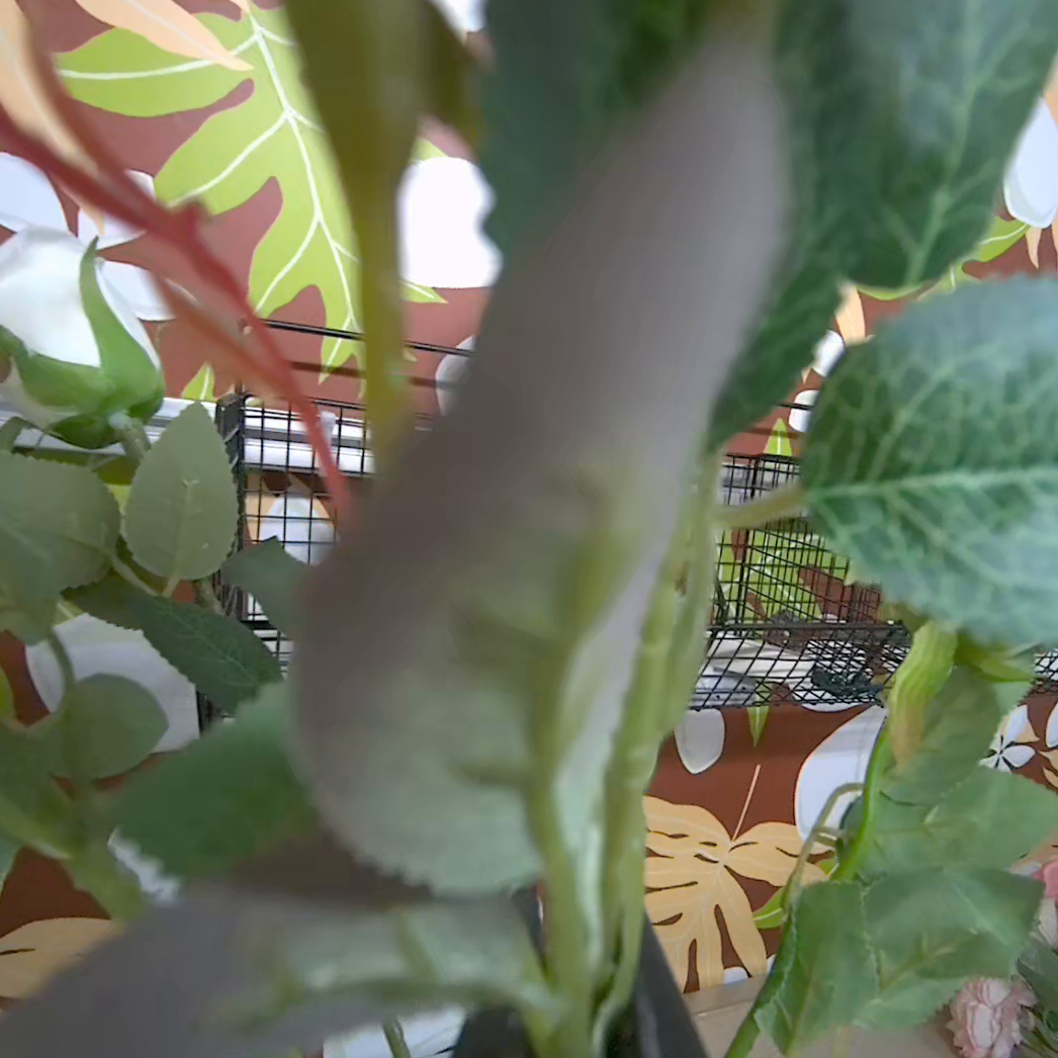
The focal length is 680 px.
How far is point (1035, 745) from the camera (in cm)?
70.2
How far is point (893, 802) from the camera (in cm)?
19.0
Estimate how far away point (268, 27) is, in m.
0.351
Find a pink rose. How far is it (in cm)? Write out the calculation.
Pixel: (991, 1001)
Endpoints: (966, 1057), (1009, 980)
Apparent span = sqrt((1009 - 966)^2 + (1057 - 980)^2) = 88 px
Physical span ≈ 6.1 cm
Distance from the camera = focal length * physical span / apparent span = 680 * 6.1 / 88 = 47.1 cm
